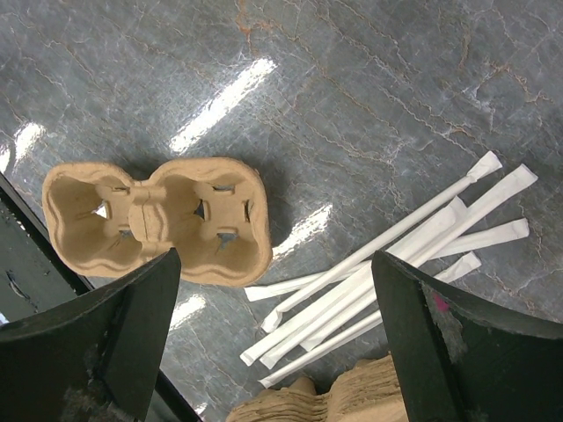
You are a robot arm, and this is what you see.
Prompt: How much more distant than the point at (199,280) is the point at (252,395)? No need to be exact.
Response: 8 centimetres.

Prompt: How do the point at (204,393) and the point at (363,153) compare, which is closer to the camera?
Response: The point at (363,153).

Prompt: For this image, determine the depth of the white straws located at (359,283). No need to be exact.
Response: 29 centimetres.

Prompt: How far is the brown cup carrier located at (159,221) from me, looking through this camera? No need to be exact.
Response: 28 centimetres.

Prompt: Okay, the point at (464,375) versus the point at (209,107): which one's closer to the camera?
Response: The point at (464,375).

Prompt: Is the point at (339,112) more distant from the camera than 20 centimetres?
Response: Yes.

